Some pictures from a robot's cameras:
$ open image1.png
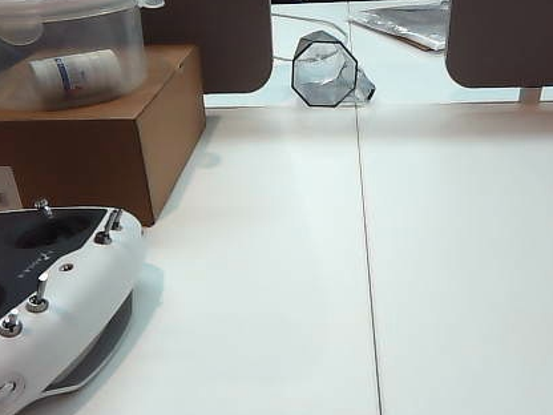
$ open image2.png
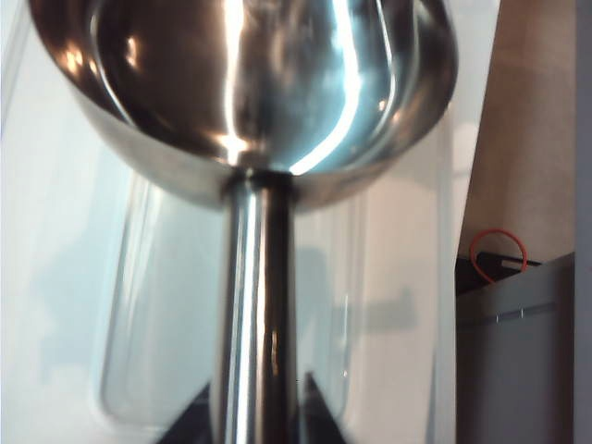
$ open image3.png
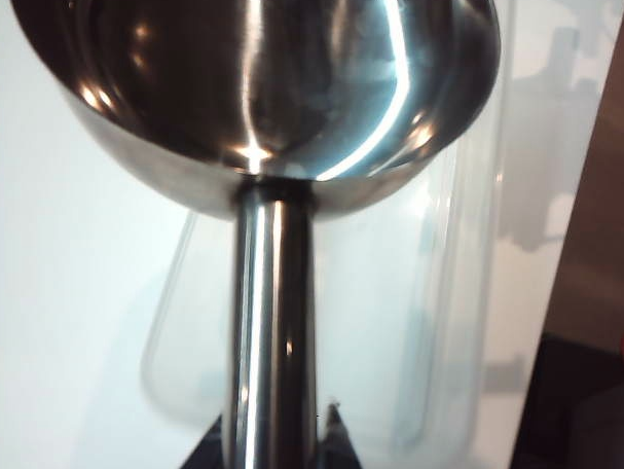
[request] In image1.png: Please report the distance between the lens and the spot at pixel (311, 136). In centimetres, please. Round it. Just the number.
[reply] 66
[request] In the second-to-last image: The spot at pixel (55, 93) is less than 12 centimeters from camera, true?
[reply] nope
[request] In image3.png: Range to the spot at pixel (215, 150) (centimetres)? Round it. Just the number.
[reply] 18
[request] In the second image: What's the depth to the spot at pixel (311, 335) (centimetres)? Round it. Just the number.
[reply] 22
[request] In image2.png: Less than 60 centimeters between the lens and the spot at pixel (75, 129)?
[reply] yep
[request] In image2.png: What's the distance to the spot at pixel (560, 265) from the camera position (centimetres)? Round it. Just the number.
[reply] 46
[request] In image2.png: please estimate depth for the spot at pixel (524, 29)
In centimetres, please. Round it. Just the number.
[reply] 116
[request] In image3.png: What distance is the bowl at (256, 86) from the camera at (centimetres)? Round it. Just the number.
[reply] 19
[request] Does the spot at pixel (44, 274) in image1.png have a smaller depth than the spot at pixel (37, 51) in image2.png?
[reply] nope
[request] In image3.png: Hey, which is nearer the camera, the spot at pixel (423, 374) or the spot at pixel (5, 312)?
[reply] spot at pixel (423, 374)
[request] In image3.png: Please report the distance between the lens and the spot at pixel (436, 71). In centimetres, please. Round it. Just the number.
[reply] 17
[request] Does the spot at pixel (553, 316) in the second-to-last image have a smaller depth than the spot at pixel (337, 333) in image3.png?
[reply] nope
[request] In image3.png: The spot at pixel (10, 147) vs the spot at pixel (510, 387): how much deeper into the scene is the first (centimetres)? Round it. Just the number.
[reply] 10
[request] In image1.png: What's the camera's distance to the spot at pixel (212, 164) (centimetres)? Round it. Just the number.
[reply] 61
